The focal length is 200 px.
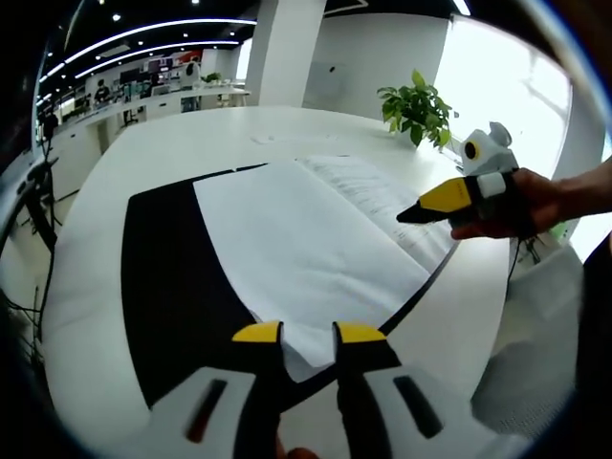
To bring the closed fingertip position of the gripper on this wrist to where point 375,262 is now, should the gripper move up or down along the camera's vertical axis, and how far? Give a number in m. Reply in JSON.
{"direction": "up", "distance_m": 0.023}

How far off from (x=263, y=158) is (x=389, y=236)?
272 millimetres

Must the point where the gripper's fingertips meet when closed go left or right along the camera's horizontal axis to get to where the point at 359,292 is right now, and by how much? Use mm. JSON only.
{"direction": "right", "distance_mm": 43}

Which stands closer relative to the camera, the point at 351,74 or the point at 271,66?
the point at 271,66

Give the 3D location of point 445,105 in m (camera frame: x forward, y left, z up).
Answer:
(0.626, -0.619, 0.562)

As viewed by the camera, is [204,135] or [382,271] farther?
[204,135]

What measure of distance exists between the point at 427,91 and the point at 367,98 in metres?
2.166

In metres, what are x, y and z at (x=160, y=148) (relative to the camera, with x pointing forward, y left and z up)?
(0.357, 0.355, 0.193)

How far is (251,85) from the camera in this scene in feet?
7.409

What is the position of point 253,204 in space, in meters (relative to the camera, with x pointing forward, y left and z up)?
(0.249, 0.070, 0.032)

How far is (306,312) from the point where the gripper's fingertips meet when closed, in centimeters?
4.1

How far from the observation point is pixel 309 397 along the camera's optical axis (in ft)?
0.347

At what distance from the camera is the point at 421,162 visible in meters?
0.634

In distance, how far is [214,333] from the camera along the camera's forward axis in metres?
0.127

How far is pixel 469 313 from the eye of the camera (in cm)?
17.6

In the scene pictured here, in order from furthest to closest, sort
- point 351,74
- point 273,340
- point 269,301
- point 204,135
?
point 351,74 → point 204,135 → point 269,301 → point 273,340

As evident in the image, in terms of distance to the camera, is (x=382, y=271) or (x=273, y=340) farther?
(x=382, y=271)

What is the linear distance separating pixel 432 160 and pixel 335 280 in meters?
0.849

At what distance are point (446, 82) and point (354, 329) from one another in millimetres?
2794

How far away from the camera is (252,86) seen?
7.404 ft

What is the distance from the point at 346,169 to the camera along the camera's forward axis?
14.60 inches

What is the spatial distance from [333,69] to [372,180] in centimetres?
333.5

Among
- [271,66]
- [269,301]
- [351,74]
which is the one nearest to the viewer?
[269,301]

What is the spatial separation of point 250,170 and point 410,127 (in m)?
0.755

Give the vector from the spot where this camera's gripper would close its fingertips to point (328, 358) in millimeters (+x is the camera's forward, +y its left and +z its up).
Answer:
(13, -11, -38)

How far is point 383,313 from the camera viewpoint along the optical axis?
16.4 centimetres

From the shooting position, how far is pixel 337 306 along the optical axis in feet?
0.536
